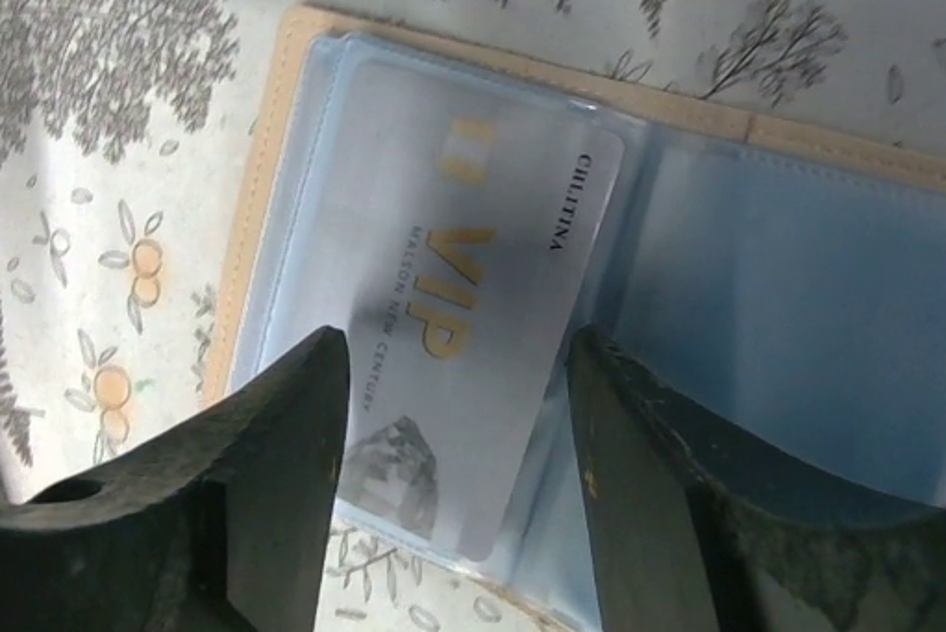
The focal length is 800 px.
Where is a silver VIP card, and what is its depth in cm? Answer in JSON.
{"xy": [461, 171], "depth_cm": 15.8}
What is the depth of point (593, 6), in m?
0.152
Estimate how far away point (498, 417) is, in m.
0.156
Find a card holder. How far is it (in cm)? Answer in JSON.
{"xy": [865, 291], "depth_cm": 13.1}
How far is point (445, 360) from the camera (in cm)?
16.0
